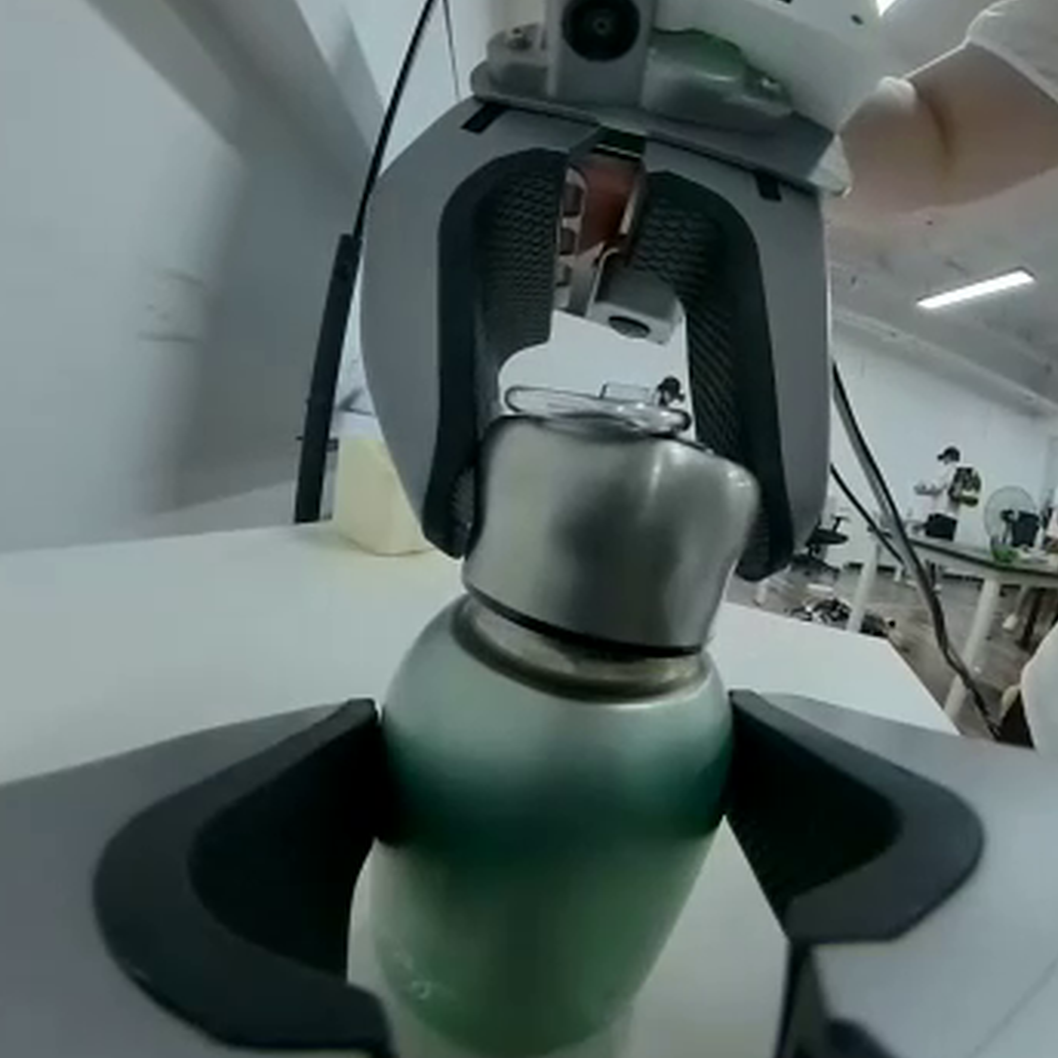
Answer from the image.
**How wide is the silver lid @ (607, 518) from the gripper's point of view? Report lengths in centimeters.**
4.8 cm

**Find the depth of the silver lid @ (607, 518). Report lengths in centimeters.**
7.5 cm

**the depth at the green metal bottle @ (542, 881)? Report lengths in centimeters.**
7.0 cm

